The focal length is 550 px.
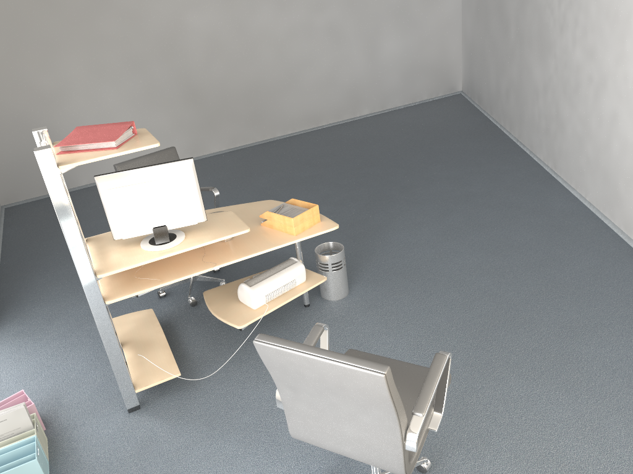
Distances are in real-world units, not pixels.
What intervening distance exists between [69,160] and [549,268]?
3223 millimetres

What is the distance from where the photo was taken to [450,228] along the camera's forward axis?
15.5 feet

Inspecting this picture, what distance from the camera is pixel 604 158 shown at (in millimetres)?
4434

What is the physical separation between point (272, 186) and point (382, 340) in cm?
311

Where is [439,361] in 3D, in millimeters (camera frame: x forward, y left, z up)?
(2043, -460, -466)

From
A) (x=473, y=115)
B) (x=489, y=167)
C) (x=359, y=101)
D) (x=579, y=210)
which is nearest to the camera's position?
(x=579, y=210)

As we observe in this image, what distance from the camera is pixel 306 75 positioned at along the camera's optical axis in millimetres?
7777

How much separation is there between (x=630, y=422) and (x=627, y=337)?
70cm

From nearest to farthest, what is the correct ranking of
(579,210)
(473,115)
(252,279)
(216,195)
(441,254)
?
(252,279), (216,195), (441,254), (579,210), (473,115)

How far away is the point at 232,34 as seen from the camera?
7.12 meters

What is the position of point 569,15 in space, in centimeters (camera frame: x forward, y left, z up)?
(481, -221, 195)

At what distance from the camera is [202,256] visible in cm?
317

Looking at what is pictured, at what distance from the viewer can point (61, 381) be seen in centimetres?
347

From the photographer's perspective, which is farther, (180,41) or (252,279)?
(180,41)

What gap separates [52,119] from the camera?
21.4ft

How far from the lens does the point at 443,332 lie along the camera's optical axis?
3452 millimetres

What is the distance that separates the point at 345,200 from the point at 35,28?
4.01m

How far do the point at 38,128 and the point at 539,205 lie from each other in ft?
13.2

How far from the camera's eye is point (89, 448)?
2.93m

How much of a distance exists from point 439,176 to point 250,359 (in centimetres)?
327

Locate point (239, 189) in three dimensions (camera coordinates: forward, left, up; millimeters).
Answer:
(6227, 874, 544)

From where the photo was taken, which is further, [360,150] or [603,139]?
[360,150]
